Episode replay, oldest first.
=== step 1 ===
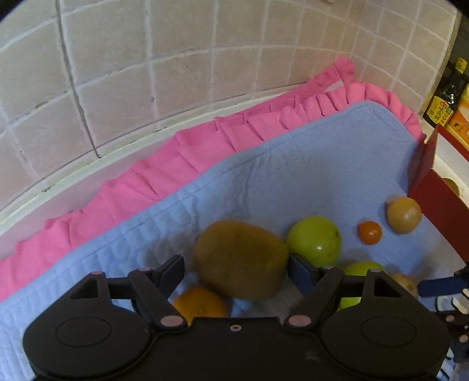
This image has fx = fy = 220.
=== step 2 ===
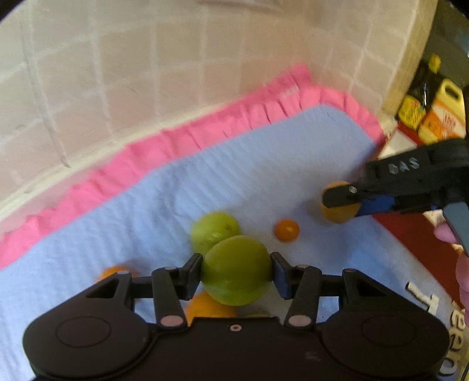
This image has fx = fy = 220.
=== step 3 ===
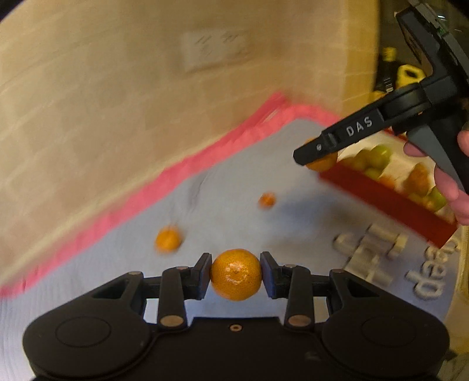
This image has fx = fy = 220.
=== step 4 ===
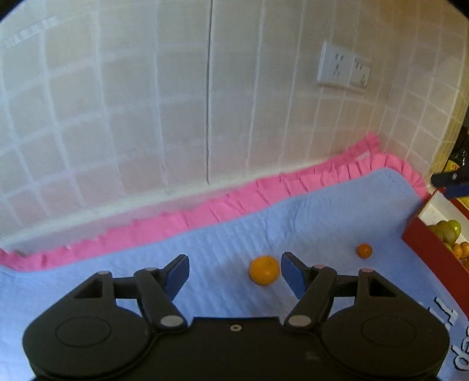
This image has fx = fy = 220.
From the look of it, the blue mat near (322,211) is 39.1 cm from the camera.
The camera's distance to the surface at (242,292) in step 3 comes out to 12.5 cm.
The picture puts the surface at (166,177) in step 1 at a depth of 21.3 cm.
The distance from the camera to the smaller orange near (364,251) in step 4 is 30.8 cm.
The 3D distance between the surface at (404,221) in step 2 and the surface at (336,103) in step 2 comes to 28.1 cm.
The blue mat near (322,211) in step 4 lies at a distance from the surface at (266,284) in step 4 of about 19.6 cm.
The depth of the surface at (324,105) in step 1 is 33.1 cm.
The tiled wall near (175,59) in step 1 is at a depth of 18.3 cm.
